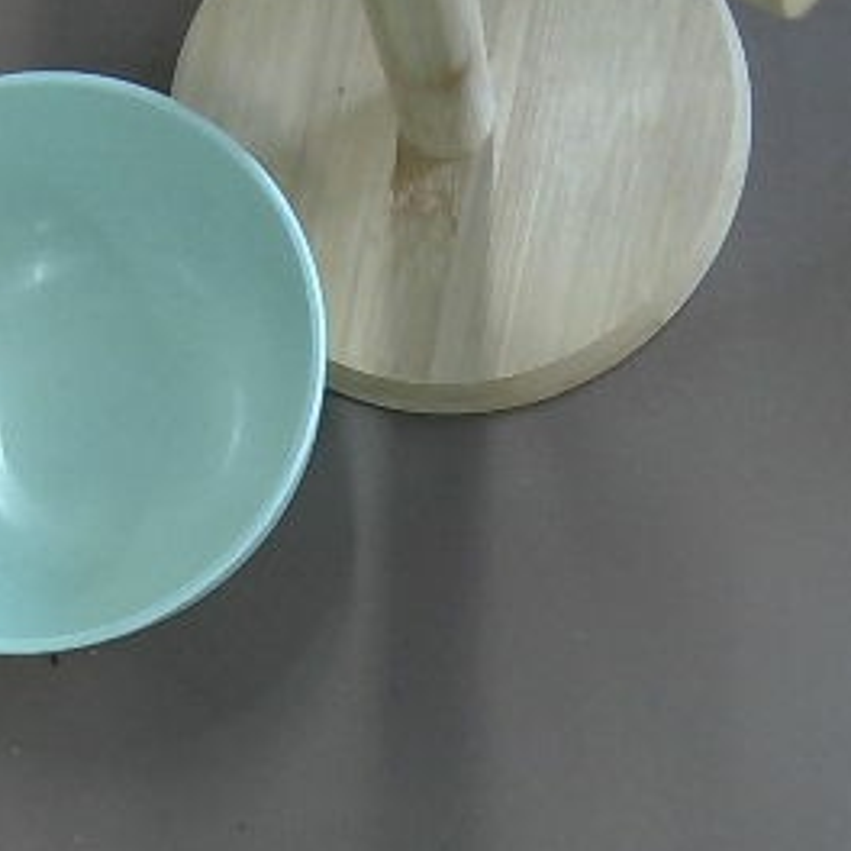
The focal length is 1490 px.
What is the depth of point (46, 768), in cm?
38.2
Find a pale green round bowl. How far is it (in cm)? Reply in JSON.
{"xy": [40, 356], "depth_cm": 38.1}
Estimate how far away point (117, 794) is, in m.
0.380
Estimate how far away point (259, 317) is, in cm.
35.9
